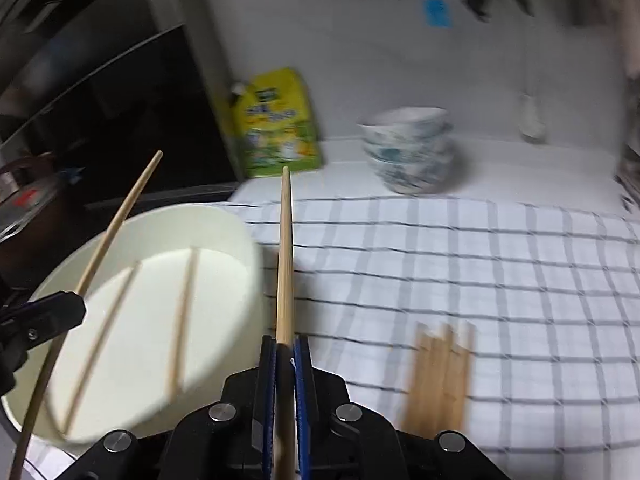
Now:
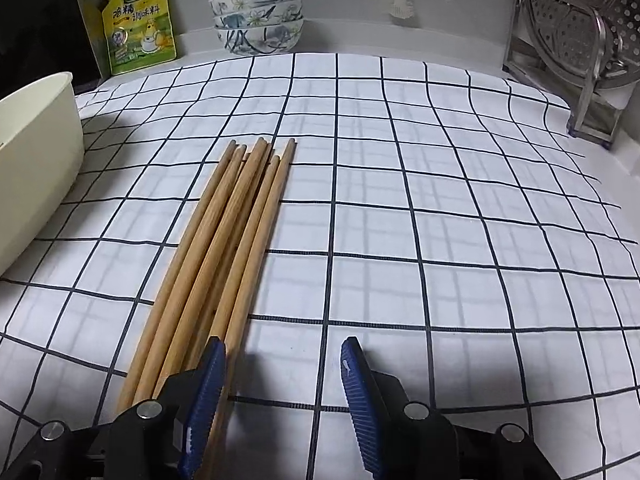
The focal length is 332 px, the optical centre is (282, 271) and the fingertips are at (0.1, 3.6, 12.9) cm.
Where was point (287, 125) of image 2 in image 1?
[459, 299]
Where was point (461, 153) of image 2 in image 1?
[593, 323]
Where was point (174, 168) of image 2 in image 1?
[366, 348]
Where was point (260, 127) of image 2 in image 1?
[436, 301]
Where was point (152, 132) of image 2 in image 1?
[329, 289]
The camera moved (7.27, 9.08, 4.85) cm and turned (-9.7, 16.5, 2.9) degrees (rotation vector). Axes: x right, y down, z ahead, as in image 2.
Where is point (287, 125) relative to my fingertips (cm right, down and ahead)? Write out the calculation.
Match in image 1: (459, 299)
Lens distortion: too large to triangulate
Estimated depth ~ 25.3 cm
Right of the camera ~ 0.4 cm
Down from the camera ~ -11.9 cm
Offset = (right, down, depth) - fingertips = (0.4, -11.9, 25.3) - (0.1, 3.6, 12.9) = (0.3, -15.5, 12.4) cm
Would closing now pinch that exact spot? no
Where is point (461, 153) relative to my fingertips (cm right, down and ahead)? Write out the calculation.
Match in image 1: (593, 323)
Lens distortion: too large to triangulate
Estimated depth ~ 21.9 cm
Right of the camera ~ 13.9 cm
Down from the camera ~ -9.2 cm
Offset = (right, down, depth) - fingertips = (13.9, -9.2, 21.9) - (0.1, 3.6, 12.9) = (13.8, -12.8, 9.0) cm
Would closing now pinch that exact spot? no
